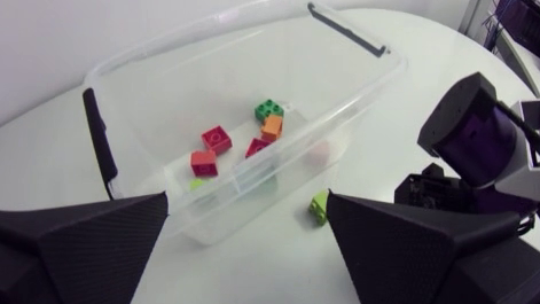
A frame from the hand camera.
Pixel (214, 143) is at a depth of 0.354 m.
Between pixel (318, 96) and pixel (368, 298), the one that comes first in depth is pixel (368, 298).
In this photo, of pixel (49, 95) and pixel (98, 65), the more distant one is pixel (49, 95).
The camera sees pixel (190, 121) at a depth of 0.329 m.
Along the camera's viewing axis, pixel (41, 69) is 0.370 m out.
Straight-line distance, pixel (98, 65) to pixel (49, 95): 0.397 m.
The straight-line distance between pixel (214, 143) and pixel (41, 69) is 0.433 m.
